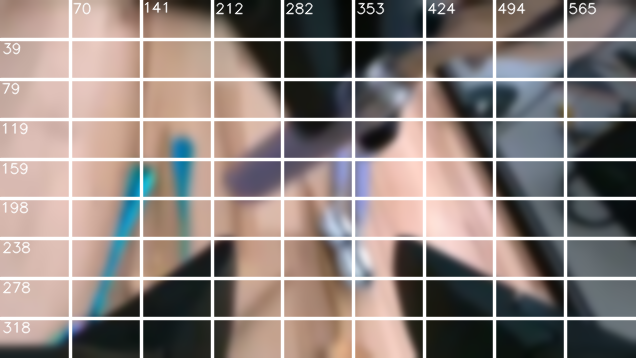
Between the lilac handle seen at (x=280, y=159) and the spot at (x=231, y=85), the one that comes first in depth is the lilac handle seen at (x=280, y=159).
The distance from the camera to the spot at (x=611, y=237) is 212.5 centimeters.
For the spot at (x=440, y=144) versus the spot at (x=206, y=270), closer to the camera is the spot at (x=206, y=270).
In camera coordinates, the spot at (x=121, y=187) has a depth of 32.7 centimeters.
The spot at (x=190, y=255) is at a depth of 31.6 centimeters.
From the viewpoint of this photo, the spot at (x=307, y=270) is 35.0 centimeters away.
